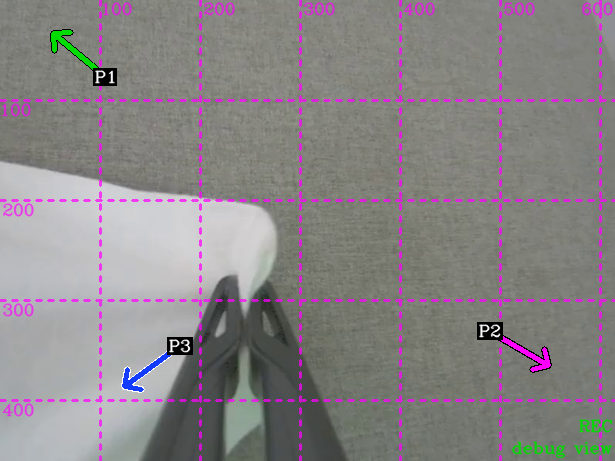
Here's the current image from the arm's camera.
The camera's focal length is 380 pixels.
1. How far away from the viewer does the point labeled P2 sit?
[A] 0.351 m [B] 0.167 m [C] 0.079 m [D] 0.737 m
B
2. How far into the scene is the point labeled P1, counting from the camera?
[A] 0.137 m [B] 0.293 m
A
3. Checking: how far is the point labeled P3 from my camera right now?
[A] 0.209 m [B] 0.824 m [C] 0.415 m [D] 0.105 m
D
